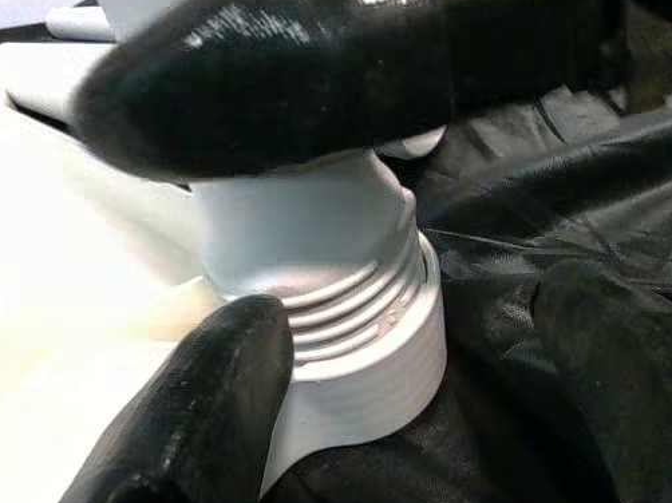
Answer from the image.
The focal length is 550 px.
**Question:** What's the depth to the surface at (289, 313) (centimetres)? No need to be exact. Leave out the unit.
**Answer:** 11

**Question:** Of the surface at (222, 435) and the surface at (403, 406), which sits deeper in the scene?
**Answer:** surface at (403, 406)

**Question:** Estimate the camera's range to the surface at (200, 74). I need it in centimetres. No need to be exact. Leave out the unit.
**Answer:** 6

**Question:** Please tell me the depth of the surface at (597, 435) as seen from the camera. I need it in centimetres. No need to be exact. Leave out the unit.
**Answer:** 8

